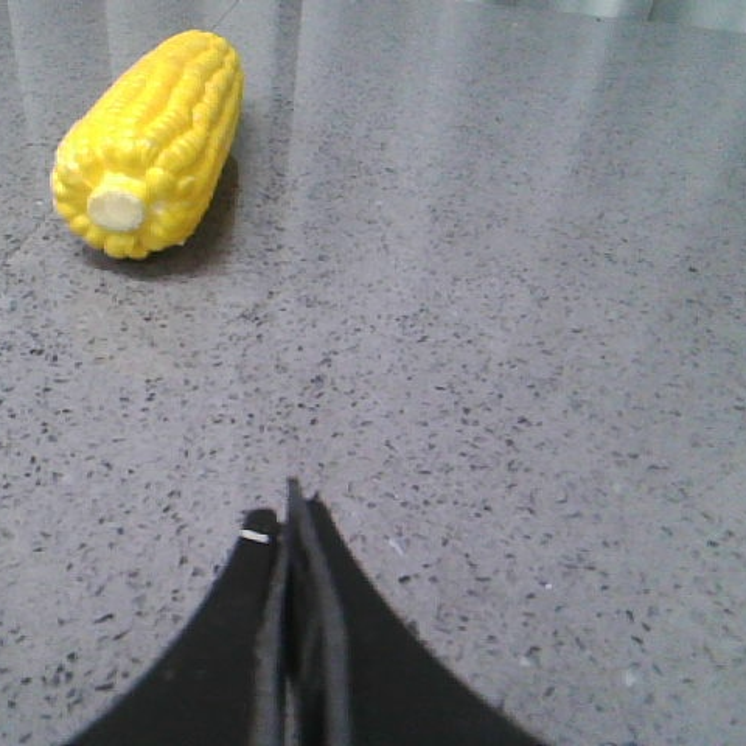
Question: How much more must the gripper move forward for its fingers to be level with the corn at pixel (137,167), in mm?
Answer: about 138 millimetres

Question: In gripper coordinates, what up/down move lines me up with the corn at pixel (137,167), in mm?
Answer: 43 millimetres up

